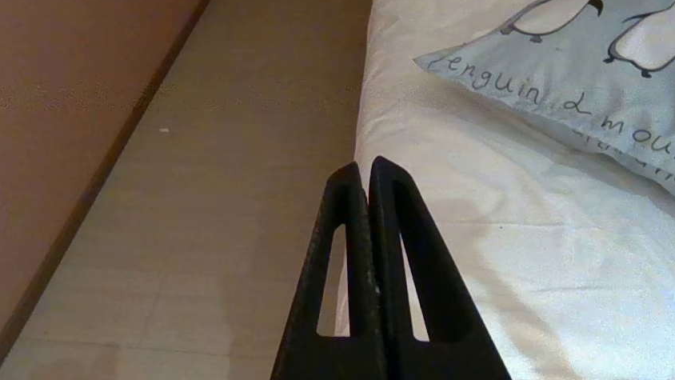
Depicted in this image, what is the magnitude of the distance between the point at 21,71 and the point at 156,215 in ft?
1.481

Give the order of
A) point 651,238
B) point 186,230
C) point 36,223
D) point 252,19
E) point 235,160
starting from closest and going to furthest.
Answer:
point 651,238 → point 36,223 → point 186,230 → point 235,160 → point 252,19

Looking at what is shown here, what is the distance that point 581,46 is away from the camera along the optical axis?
1.836 feet

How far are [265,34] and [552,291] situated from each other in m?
1.681

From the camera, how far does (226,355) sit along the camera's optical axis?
106.1 centimetres

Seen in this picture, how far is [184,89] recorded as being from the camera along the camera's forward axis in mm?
1713

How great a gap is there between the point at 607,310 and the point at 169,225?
1.068 m

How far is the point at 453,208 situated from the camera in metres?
0.547

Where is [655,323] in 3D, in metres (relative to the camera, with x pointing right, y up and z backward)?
(0.276, -0.116, -0.456)

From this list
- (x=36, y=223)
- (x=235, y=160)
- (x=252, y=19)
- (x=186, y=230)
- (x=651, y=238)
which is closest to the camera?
(x=651, y=238)

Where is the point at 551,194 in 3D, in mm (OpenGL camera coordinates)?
(225, -5, -554)

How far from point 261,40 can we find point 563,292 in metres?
1.653

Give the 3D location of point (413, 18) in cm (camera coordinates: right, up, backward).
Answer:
(12.7, 28.3, -87.7)

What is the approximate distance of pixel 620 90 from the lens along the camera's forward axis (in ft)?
1.743

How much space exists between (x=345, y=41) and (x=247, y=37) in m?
0.363

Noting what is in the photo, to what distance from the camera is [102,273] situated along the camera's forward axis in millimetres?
1199

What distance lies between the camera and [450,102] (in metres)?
0.680

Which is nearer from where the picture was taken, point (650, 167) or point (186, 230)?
point (650, 167)

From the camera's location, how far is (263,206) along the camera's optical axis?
4.419 ft

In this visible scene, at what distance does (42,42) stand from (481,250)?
1.061 metres

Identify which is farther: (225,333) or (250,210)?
(250,210)

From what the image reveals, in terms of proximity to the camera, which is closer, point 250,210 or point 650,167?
point 650,167

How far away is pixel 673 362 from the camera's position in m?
0.440
